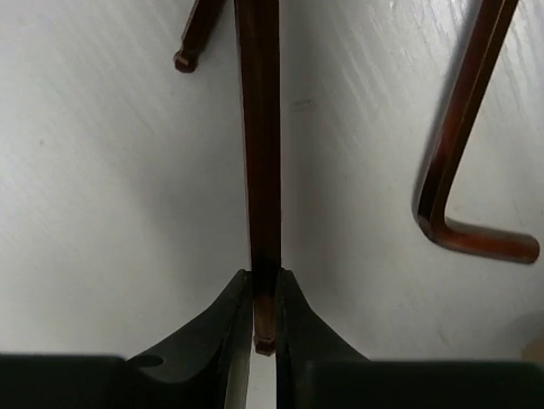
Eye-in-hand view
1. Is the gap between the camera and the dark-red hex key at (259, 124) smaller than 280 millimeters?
Yes
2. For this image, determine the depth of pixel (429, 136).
From the viewpoint of this photo, pixel (429, 136) is 125 millimeters away.
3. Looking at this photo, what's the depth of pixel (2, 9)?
Relative to the camera, pixel (2, 9) sits at a depth of 130 millimeters.
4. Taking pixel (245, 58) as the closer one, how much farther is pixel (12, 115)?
In this image, pixel (12, 115) is behind pixel (245, 58) by roughly 37 millimeters.
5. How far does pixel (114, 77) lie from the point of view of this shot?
In camera coordinates, pixel (114, 77) has a depth of 134 millimeters.
